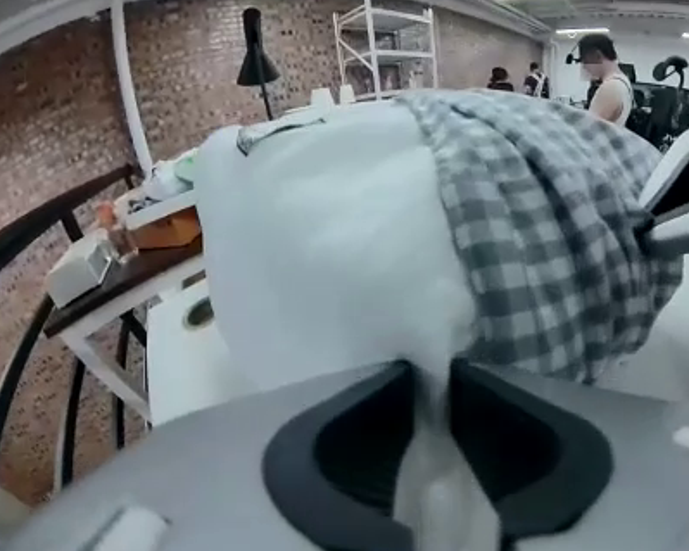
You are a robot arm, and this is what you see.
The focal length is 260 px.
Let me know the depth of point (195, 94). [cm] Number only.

204.4

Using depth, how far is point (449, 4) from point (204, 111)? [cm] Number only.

378.7

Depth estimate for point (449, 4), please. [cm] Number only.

245.9

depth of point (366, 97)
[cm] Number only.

236.9

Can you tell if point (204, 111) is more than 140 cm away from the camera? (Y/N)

Y

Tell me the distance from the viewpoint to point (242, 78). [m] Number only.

0.672

